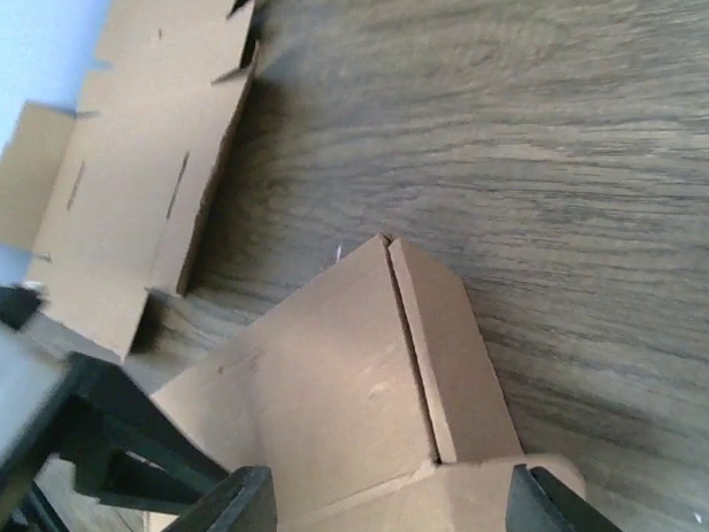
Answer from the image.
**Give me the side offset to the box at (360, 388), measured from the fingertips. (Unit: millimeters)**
11 left

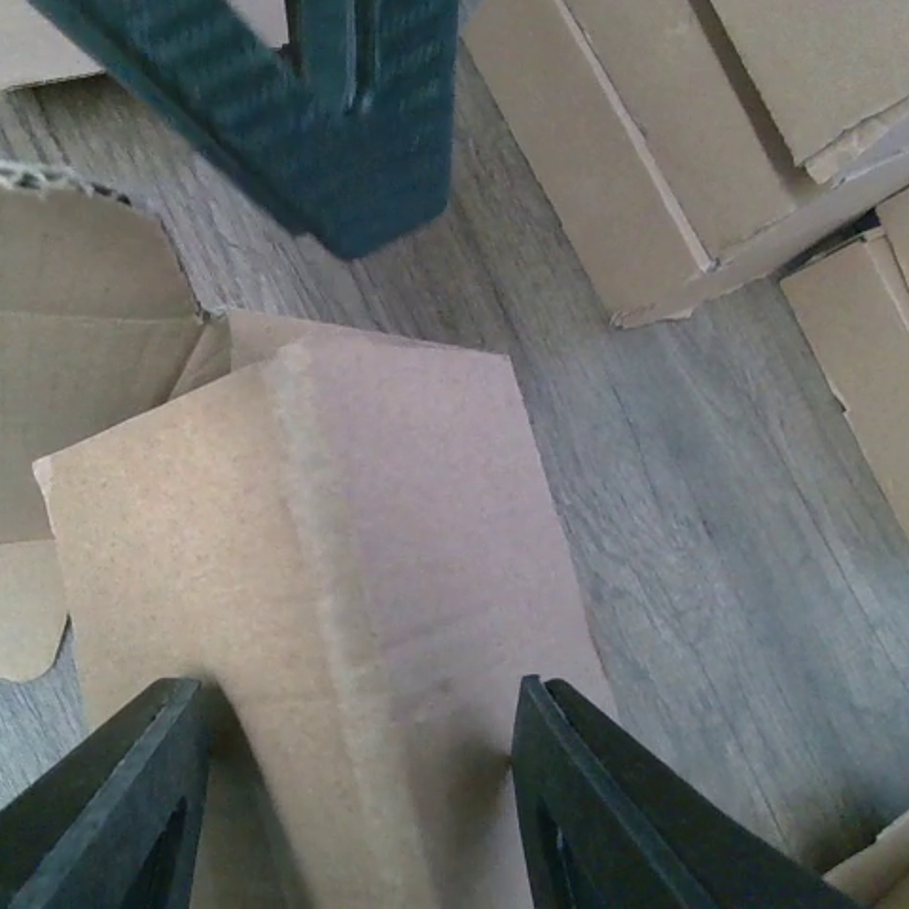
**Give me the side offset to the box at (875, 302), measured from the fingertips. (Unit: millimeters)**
287 right

